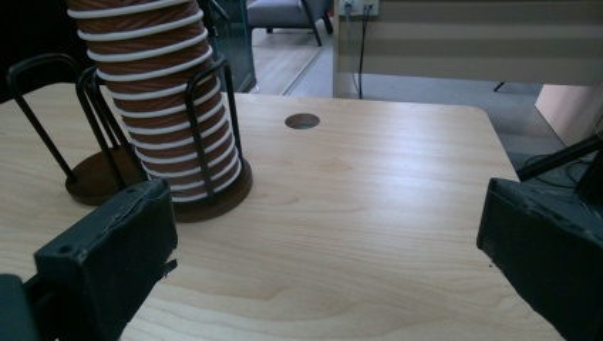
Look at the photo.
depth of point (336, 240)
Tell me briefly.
From the lens, point (336, 240) is about 26.0 centimetres away.

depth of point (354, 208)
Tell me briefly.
From the lens, point (354, 208) is about 29.0 centimetres away.

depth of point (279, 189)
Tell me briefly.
From the lens, point (279, 189) is about 31.7 centimetres away.

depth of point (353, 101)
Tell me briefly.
From the lens, point (353, 101) is about 48.5 centimetres away.

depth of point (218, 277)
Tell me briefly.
From the lens, point (218, 277) is about 23.6 centimetres away.

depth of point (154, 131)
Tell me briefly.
From the lens, point (154, 131) is about 23.7 centimetres away.

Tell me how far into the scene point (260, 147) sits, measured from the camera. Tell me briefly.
Point (260, 147) sits 38.8 centimetres from the camera.

